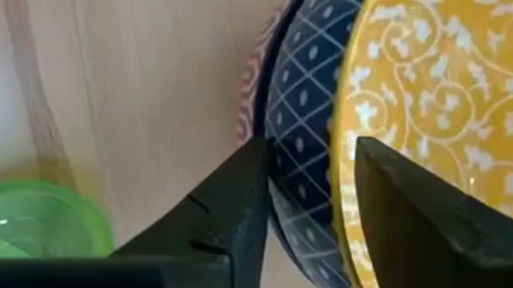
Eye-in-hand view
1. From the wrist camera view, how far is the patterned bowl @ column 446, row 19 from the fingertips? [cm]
7.8
